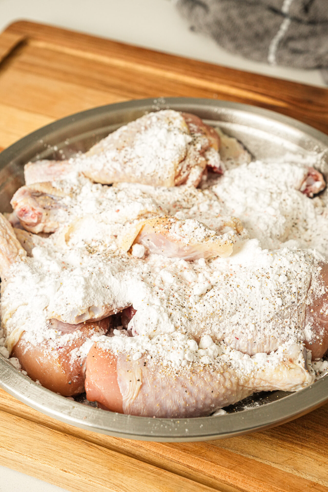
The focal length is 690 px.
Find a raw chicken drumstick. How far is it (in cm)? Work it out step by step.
Location: (189, 381)
Opposite edges: (87, 387), (313, 375)
Size in the image = √((313 - 87)² + (387 - 375)²) = 226 px
Physical size ≈ 12.5 cm
Distance from the camera = focal length × physical size / size in the image = 690 × 12.5 / 226 = 38.2 cm
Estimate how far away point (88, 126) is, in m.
0.528
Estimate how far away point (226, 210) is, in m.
0.473
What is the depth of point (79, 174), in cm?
48.3
